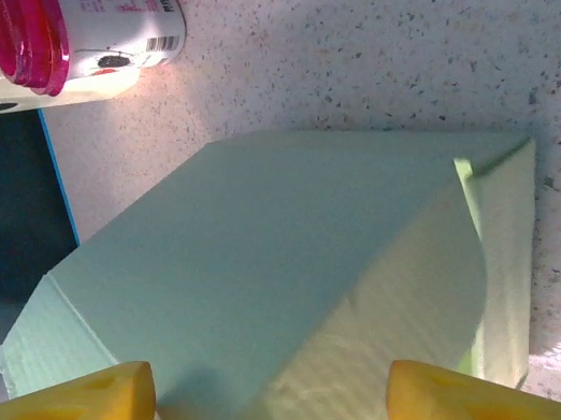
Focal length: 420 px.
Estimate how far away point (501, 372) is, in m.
0.16
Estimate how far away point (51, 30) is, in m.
0.24
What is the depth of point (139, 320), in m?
0.14
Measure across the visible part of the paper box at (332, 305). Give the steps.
Real size ~ 21.2 cm
Opposite edges: (30, 302), (529, 307)
Size in the image = sqrt((529 - 30)**2 + (307 - 302)**2) = 499 px
